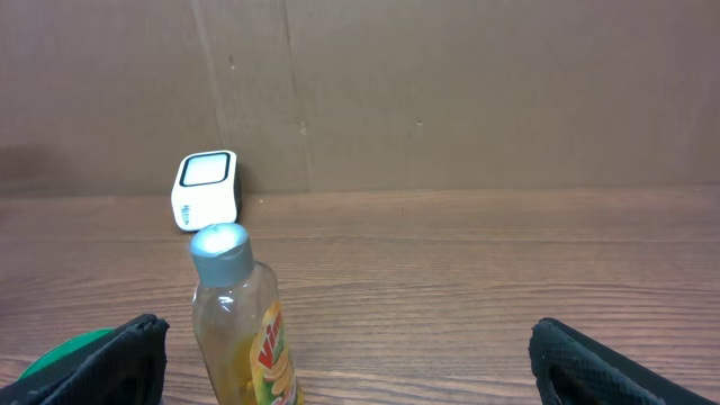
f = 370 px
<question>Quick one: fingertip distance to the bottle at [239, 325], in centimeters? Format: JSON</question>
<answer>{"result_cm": 13.0}</answer>
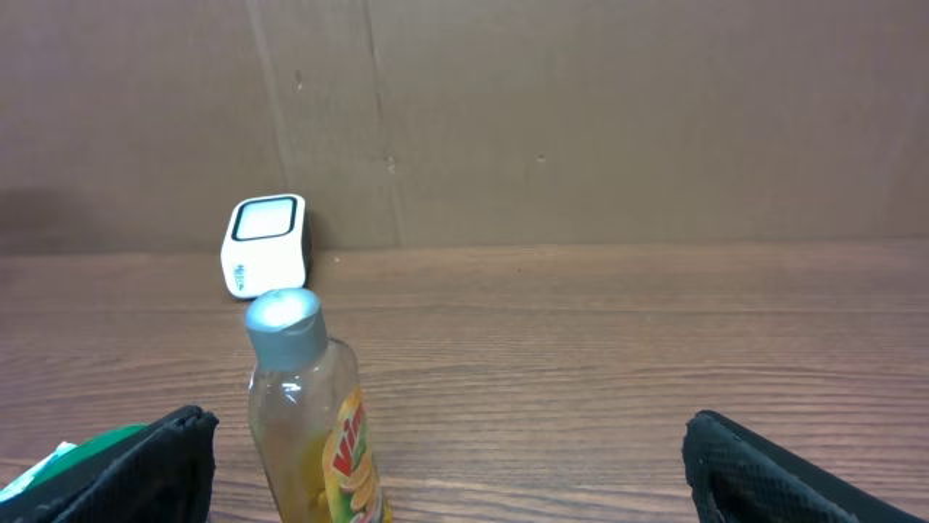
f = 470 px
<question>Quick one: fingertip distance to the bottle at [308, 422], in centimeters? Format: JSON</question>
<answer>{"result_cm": 13.0}</answer>
